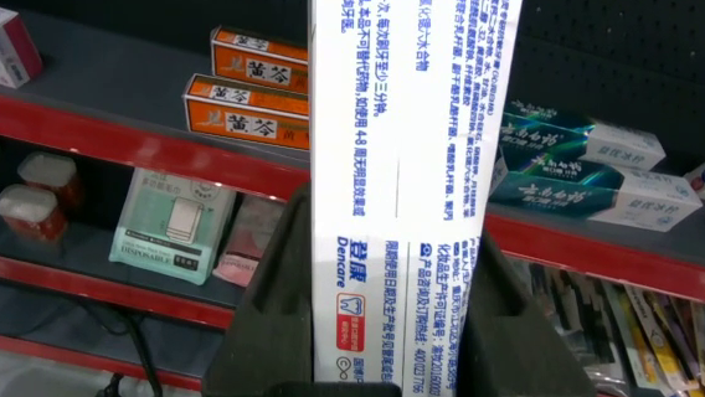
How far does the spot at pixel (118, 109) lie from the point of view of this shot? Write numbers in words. Forty centimetres.
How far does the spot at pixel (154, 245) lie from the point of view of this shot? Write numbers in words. Seventy-two centimetres.
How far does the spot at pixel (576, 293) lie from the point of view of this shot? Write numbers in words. Eighty-four centimetres.
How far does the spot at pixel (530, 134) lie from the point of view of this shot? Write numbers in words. Forty-seven centimetres.
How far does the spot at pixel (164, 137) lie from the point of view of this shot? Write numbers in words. Thirty-nine centimetres.
